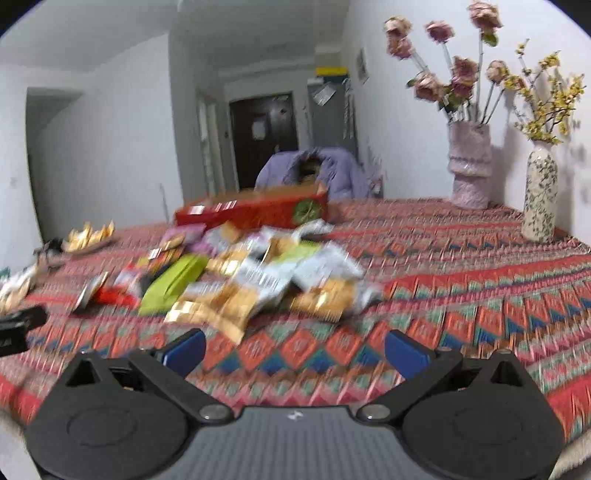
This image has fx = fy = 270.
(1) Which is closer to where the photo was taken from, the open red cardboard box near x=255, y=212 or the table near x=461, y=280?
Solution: the table
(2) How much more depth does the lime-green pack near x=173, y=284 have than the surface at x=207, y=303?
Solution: 5.7 centimeters
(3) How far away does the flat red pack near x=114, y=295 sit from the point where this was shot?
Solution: 30.1 centimeters
